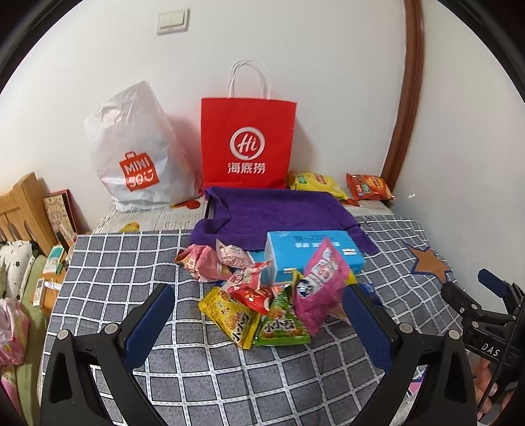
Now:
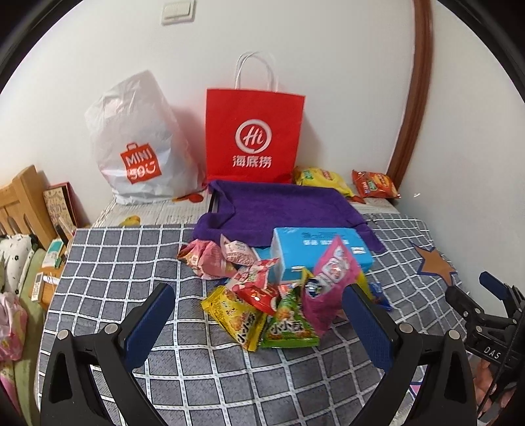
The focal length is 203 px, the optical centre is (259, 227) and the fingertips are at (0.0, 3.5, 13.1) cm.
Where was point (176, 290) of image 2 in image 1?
[174, 292]
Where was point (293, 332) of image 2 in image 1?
[285, 330]
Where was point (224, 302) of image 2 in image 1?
[219, 303]
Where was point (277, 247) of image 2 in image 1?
[270, 250]
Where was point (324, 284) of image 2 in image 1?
[313, 284]
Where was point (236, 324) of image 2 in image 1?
[231, 323]
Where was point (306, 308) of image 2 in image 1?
[298, 307]
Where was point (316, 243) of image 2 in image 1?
[308, 246]
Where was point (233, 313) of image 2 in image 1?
[227, 312]
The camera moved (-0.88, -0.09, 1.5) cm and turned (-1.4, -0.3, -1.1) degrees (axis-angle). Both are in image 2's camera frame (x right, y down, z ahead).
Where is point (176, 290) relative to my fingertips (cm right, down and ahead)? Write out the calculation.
In image 1: (174, 292)
Lens distortion: too large to triangulate
Depth ≈ 27.7 cm
Right of the camera ≈ -12.5 cm
Down from the camera ≈ 9.4 cm
From the fingertips = (right, down, depth) - fingertips = (-12.5, 9.4, 27.7) - (0.0, 3.5, 13.1) = (-12.5, 5.9, 14.6) cm
Between the fingers? no
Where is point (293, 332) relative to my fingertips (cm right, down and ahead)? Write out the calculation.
In image 1: (285, 330)
Lens distortion: too large to triangulate
Depth ≈ 20.6 cm
Right of the camera ≈ 3.9 cm
Down from the camera ≈ 11.9 cm
From the fingertips = (right, down, depth) - fingertips = (3.9, 11.9, 20.6) - (0.0, 3.5, 13.1) = (3.9, 8.4, 7.5) cm
Between the fingers? no
